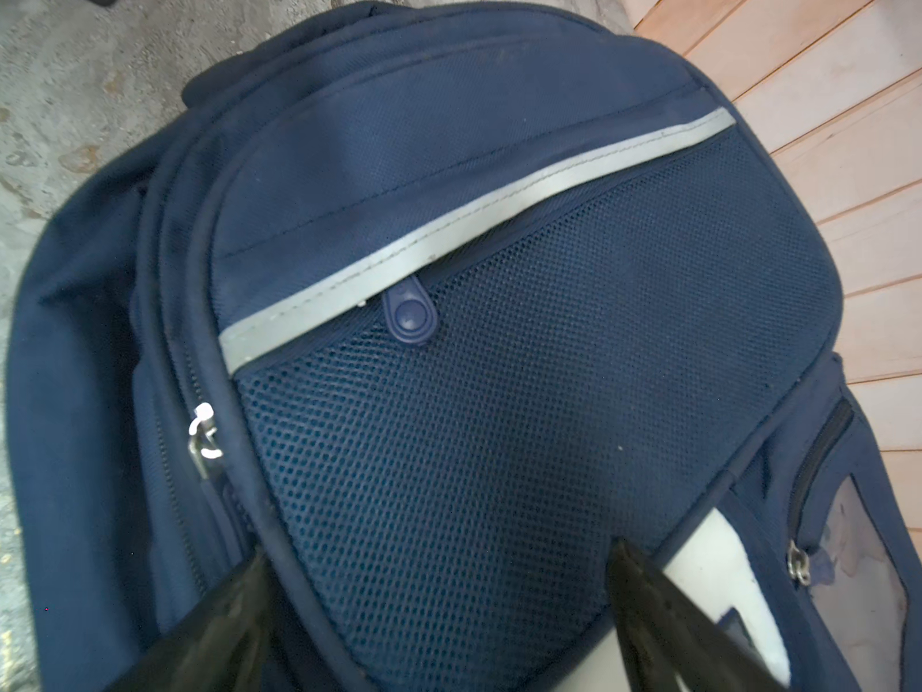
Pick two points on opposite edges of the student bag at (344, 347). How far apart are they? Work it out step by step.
True size ≈ 27.5 cm
Edges: (9, 347), (834, 347)
Size in pixels = 834 - 9 = 825 px
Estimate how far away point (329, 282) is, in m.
0.098
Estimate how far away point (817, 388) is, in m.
0.169
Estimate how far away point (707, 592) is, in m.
0.121
